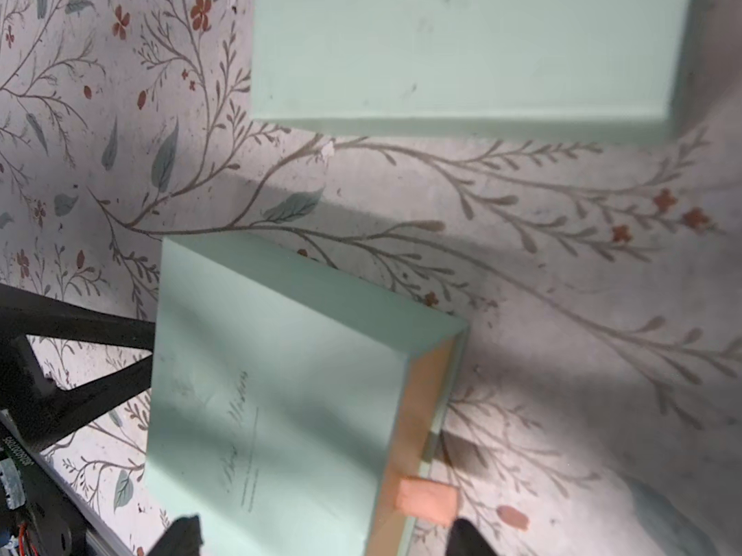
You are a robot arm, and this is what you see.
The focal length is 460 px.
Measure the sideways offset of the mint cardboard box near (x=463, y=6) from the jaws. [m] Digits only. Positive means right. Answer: 0.024
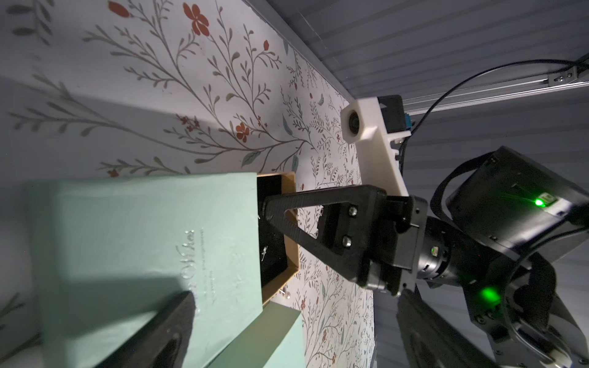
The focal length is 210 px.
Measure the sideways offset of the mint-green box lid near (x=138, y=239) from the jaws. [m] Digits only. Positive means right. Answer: -0.060
